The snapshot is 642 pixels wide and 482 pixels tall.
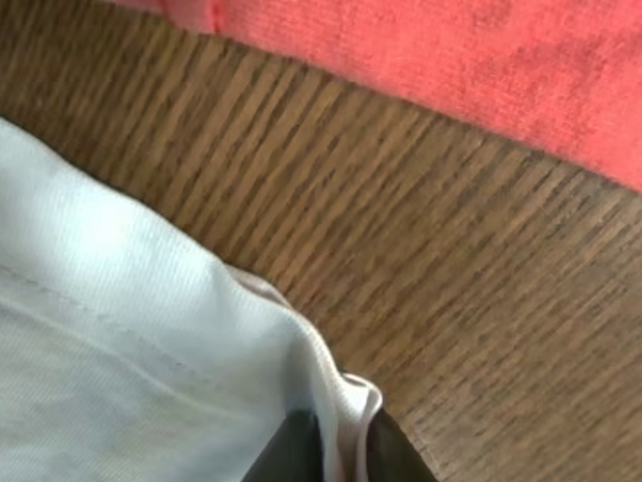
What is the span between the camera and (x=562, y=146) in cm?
6.6

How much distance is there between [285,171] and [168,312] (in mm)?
29

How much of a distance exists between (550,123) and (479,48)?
12 millimetres

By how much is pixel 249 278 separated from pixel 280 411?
25 millimetres

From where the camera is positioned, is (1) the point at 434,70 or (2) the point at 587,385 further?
(2) the point at 587,385

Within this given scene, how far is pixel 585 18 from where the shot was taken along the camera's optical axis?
57 millimetres

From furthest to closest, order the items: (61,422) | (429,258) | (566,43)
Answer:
(61,422)
(429,258)
(566,43)

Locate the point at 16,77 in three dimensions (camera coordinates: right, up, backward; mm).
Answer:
(-39, 21, -74)

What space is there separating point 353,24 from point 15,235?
0.057 m

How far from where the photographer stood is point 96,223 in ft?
0.268

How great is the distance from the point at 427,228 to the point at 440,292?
0.034ft

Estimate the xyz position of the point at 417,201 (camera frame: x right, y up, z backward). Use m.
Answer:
(0.013, 0.005, -0.077)

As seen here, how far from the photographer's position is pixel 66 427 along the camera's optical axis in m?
0.102

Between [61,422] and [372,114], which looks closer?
[372,114]

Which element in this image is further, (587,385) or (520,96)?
(587,385)

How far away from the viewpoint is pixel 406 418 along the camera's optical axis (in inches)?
3.69

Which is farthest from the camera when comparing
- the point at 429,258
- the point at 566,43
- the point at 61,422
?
the point at 61,422

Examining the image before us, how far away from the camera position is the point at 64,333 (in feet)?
0.301

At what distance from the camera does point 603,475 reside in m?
0.096

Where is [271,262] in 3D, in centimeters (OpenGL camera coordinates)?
(-0.7, -0.3, -8.3)

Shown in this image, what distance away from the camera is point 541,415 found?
0.299ft

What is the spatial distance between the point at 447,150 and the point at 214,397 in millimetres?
55

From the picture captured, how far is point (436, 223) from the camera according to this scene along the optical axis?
0.078m
